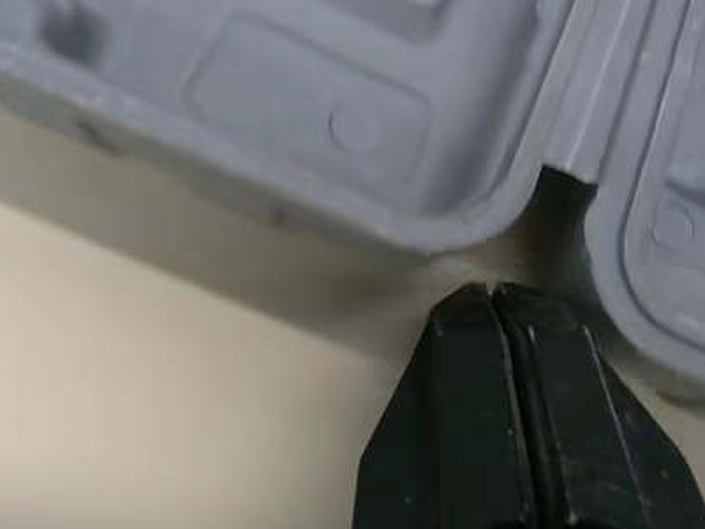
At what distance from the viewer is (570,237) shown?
87 mm

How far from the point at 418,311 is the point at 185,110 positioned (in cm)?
4.3

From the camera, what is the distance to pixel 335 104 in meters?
0.10

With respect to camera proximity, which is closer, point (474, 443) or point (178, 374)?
point (474, 443)

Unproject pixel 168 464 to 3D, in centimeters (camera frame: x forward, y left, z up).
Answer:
(9.3, 2.3, -2.6)

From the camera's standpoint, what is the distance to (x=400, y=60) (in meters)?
0.10

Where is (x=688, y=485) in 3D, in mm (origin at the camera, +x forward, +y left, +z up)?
(61, -31, -20)

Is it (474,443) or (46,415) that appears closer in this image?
(474,443)

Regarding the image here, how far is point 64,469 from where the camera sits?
0.09 meters

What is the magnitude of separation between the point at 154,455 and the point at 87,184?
1.50 inches

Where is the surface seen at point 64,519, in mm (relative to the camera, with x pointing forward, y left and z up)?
(91, 35, -31)

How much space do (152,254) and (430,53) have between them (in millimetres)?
51

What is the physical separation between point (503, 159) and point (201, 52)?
0.05 m

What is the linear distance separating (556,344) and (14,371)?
0.07 meters

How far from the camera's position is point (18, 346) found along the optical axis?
95 millimetres

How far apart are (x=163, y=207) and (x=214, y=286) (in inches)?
0.53

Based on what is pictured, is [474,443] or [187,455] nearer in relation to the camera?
[474,443]

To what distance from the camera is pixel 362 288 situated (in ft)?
0.33

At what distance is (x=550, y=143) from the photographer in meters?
0.09

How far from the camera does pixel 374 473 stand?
0.219ft

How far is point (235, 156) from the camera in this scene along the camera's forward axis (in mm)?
79
